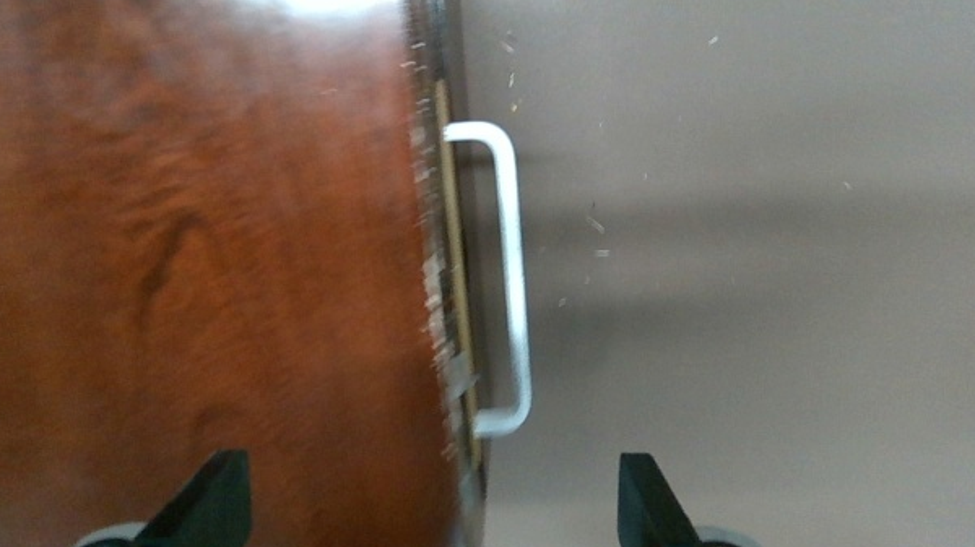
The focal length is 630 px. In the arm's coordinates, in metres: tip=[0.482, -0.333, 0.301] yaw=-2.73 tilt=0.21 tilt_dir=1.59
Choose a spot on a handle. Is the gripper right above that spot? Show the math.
Handle: at (480, 133)
Going straight down, the gripper lands at: (492, 204)
Offset right in the picture ≈ 0.002 m
Offset up in the picture ≈ 0.070 m
Picture right, in the arm's axes = (cos(yaw), sin(yaw)) = (cos(-2.73), sin(-2.73)) = (-0.916, -0.400)
Picture up, in the arm's axes = (-sin(yaw), cos(yaw)) = (0.400, -0.916)
Move = offset right × picture right + offset up × picture up = 0.002 × (-0.916, -0.400) + 0.070 × (0.400, -0.916) = (0.026, -0.065) m
Goal = tip + move = (0.482, -0.333) + (0.026, -0.065) = (0.508, -0.398) m
Distance to move = √(0.026² + (-0.065)²) = 0.070 m
Lined up (within 0.02 m)? 0.070 ≥ 0.02, so no
